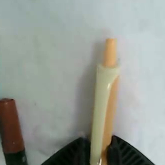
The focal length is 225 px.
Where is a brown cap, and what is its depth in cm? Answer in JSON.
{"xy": [10, 137], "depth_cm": 11.9}
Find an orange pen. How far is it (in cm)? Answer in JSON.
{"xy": [102, 96], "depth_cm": 12.0}
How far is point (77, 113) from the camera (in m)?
0.131
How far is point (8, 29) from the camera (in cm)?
11.2
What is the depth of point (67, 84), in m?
0.124
